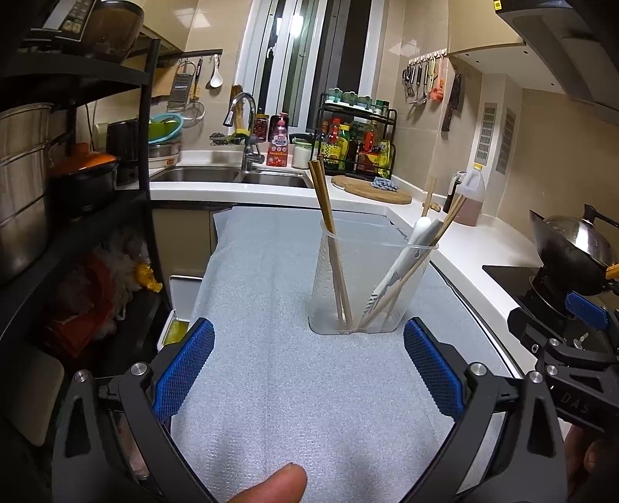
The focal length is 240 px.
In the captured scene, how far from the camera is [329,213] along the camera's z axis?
266 millimetres

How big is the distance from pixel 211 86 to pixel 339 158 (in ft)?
2.58

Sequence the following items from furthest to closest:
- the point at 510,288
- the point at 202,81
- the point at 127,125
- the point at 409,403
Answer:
1. the point at 202,81
2. the point at 127,125
3. the point at 510,288
4. the point at 409,403

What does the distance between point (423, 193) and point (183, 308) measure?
110.0 cm

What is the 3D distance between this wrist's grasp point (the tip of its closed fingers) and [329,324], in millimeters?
204

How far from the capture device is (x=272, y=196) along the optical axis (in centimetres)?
72.3

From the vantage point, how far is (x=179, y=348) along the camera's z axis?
8.0 cm

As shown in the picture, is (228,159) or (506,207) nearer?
(506,207)

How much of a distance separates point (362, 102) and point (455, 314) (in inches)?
41.81

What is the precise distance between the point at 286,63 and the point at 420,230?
1310 mm

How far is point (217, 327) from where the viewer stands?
0.995 ft

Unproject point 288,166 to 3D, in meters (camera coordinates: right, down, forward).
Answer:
(-0.111, -0.443, 1.189)

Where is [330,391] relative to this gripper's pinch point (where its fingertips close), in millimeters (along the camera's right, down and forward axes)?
(24, 130, 113)

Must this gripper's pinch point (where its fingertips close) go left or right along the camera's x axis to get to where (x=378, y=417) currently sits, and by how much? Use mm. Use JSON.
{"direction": "right", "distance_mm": 79}

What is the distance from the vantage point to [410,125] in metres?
0.96

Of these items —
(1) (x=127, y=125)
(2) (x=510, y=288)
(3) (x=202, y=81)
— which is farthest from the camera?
(3) (x=202, y=81)

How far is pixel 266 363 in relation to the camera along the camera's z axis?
0.27 m

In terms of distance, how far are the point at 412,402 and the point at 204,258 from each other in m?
0.77

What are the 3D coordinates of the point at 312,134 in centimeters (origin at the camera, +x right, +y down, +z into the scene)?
(1.1, -65.3, 121.4)

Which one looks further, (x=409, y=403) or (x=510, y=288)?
(x=510, y=288)

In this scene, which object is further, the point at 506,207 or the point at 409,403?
the point at 506,207

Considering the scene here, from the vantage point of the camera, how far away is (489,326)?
34.8 centimetres

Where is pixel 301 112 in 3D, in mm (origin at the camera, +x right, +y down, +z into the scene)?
(-45, -787, 1178)

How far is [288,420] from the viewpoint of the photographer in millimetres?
204

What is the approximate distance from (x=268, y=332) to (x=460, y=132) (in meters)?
1.04

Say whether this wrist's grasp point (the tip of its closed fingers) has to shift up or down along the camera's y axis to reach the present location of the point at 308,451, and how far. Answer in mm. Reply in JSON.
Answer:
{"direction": "down", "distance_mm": 164}

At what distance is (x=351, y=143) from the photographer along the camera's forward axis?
1138mm
